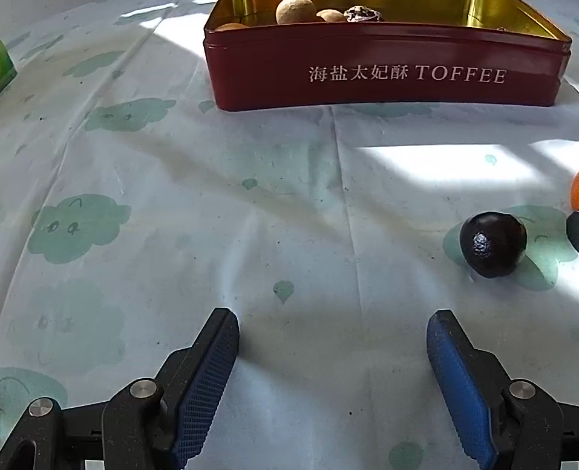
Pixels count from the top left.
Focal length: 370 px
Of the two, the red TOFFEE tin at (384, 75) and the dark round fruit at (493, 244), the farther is the red TOFFEE tin.
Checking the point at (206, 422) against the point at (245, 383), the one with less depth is the point at (206, 422).
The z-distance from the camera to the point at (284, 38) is 177 mm.
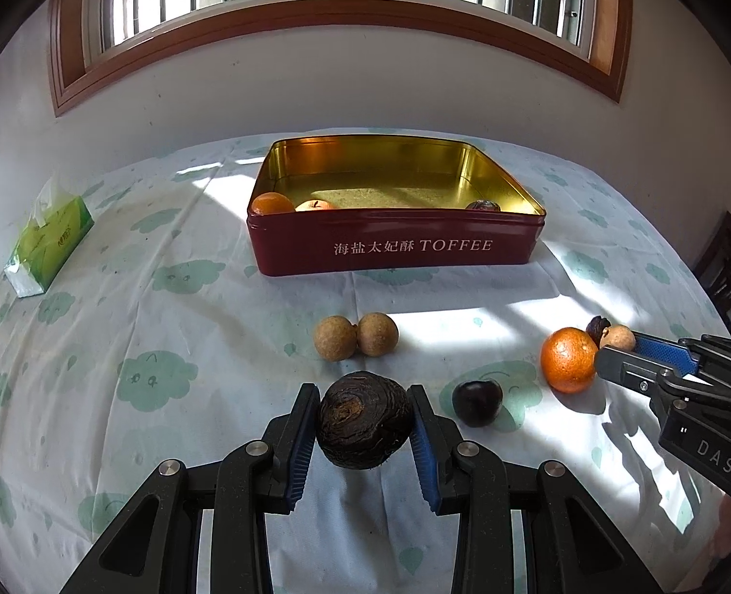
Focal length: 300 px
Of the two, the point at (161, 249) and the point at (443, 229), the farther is the point at (161, 249).
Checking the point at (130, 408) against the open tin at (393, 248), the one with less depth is the point at (130, 408).
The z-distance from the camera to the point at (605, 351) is 120 mm.
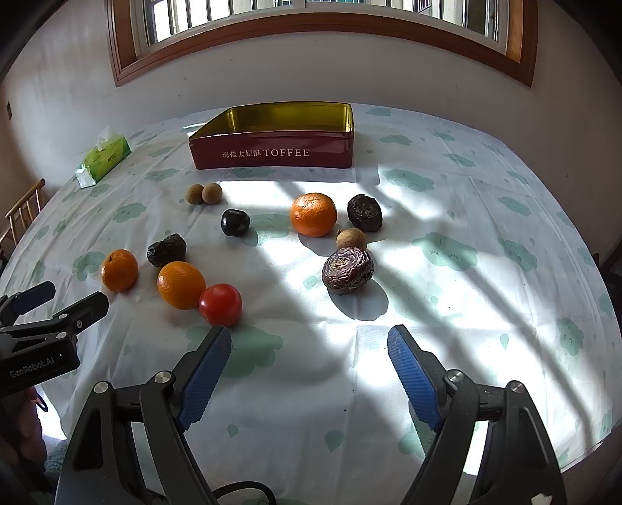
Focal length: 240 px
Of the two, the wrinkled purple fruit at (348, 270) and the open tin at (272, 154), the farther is the open tin.
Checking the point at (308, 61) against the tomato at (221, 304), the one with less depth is the tomato at (221, 304).
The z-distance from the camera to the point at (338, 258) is 174 mm.
